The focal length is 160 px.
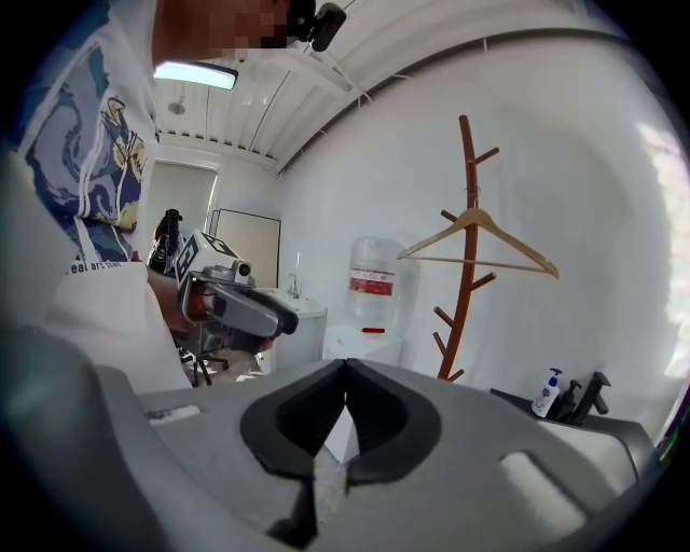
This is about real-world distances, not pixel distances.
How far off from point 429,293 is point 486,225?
0.424m

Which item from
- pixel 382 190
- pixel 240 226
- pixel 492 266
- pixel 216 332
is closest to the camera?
pixel 216 332

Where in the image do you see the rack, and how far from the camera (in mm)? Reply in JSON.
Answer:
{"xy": [466, 271], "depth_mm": 385}

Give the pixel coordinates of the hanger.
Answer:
[474,243]

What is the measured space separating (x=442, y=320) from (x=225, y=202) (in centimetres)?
319.2

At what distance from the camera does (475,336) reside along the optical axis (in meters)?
0.533

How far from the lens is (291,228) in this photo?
2.036 meters

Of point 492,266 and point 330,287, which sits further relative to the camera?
point 330,287

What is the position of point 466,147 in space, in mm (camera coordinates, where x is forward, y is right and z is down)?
(363, 380, -406)

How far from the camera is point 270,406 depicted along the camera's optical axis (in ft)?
0.168

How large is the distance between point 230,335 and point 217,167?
11.260 feet

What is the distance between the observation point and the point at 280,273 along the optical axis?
88.48 inches

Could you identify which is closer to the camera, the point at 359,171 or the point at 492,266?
the point at 492,266

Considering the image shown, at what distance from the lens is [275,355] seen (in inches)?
43.68

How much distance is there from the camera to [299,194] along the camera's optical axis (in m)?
1.952

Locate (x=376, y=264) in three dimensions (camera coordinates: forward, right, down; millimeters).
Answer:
(691, 134, -47)

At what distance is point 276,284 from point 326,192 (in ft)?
5.084

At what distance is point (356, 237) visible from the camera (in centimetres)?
110.6

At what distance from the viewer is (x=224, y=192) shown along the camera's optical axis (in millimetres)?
2175
